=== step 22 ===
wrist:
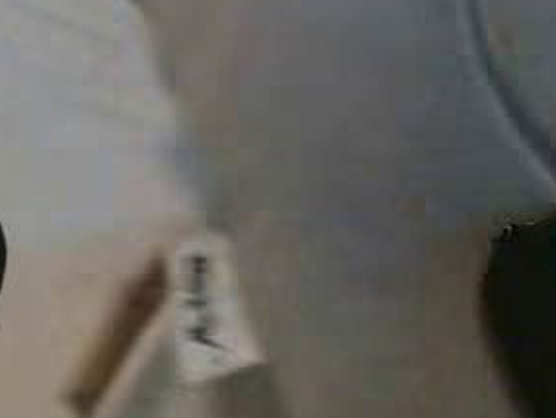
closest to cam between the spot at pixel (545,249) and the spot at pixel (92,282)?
spot at pixel (545,249)
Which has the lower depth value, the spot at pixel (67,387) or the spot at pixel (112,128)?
spot at pixel (67,387)
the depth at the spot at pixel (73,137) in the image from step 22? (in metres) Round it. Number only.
0.27
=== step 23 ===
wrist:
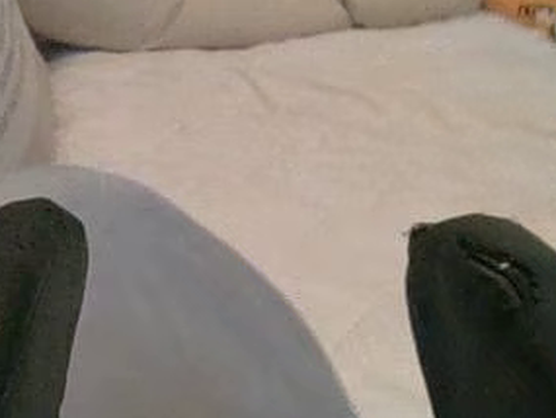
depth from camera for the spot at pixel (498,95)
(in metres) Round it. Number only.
0.95
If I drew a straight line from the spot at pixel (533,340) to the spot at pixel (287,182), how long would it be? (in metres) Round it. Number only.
0.69
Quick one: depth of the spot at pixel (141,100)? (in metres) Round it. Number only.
0.93
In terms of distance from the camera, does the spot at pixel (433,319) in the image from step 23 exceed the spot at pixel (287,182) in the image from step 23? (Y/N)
N
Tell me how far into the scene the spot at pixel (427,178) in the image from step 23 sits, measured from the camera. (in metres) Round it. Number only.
0.77
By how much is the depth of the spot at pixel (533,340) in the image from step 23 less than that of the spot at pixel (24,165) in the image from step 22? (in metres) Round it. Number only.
0.19
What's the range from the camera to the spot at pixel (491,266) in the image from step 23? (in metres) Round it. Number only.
0.08
